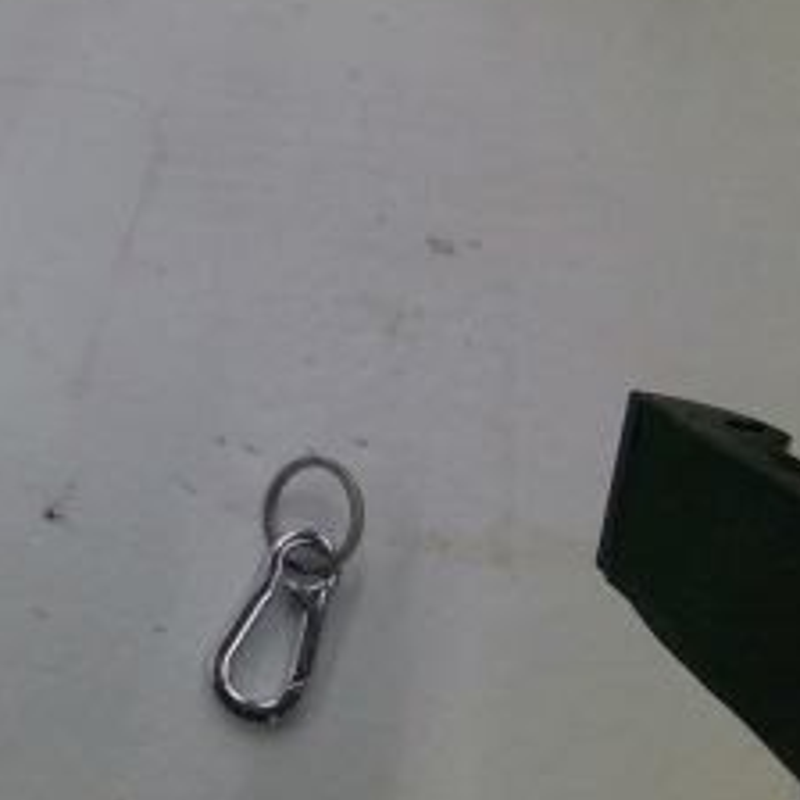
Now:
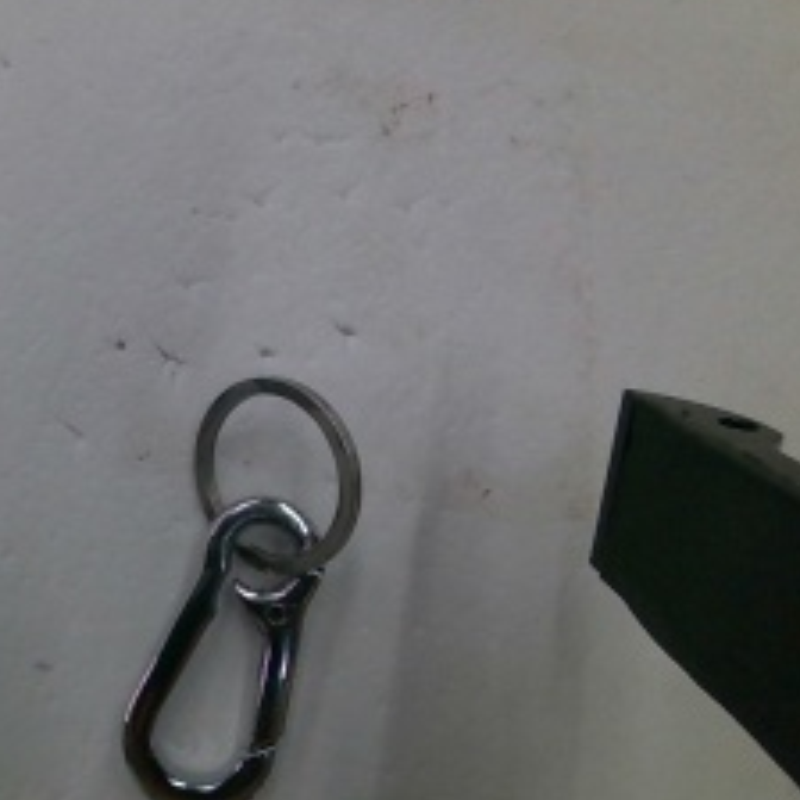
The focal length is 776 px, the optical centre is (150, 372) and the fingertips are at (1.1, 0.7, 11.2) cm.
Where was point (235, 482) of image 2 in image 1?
[288, 524]
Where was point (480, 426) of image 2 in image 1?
[441, 505]
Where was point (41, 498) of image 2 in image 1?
[165, 526]
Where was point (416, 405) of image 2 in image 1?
[402, 489]
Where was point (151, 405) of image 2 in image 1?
[238, 477]
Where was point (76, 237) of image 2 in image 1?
[198, 376]
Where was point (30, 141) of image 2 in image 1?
[173, 319]
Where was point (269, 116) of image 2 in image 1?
[320, 316]
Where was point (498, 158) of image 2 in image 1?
[458, 350]
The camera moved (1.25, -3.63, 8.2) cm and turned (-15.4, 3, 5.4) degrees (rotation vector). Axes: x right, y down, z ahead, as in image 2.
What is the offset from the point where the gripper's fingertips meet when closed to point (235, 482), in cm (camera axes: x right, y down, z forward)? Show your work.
In image 1: (288, 524)
Lens distortion: small
Without the rotation = (288, 524) rotated by (15.4, -3, -5.4) degrees = (248, 302)
Shift in y = 302 − 482 = -180 px
Pixels from centre = 302 − 372 = -70 px
Depth = (focal length × move down − pixels from centre × move ahead) / shift = (776 × (-3.63) − (-70) × 8.2) / (-180) = (-2816.88 − (-574)) / (-180) = -2242.88 / (-180) = 12.5 cm
Right of the camera = (x − centre x) × depth / focal length = (235 − 150) × 12.5 / 776 = 1.4 cm
Down from the camera = (y − centre y) × depth / focal length = (482 − 372) × 12.5 / 776 = 1.8 cm
Offset = (right, down, depth) − fingertips = (1.4, 1.8, 12.5) − (1.1, 0.7, 11.2) = (0.3, 1.1, 1.3) cm
Between the fingers? maybe
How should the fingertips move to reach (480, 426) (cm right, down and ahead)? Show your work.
In image 1: (441, 505)
Lens distortion: small
Without the rotation = (441, 505) rotated by (15.4, -3, -5.4) degrees = (395, 269)
Shift in y = 269 − 426 = -157 px
Pixels from centre = 269 − 372 = -103 px
Depth = (focal length × move down − pixels from centre × move ahead) / shift = (776 × (-3.63) − (-103) × 8.2) / (-157) = (-2816.88 − (-844.6)) / (-157) = -1972.28 / (-157) = 12.6 cm
Right of the camera = (x − centre x) × depth / focal length = (480 − 150) × 12.6 / 776 = 5.4 cm
Down from the camera = (y − centre y) × depth / focal length = (426 − 372) × 12.6 / 776 = 0.9 cm
Offset = (right, down, depth) − fingertips = (5.4, 0.9, 12.6) − (1.1, 0.7, 11.2) = (4.3, 0.2, 1.4) cm
Between the fingers? maybe
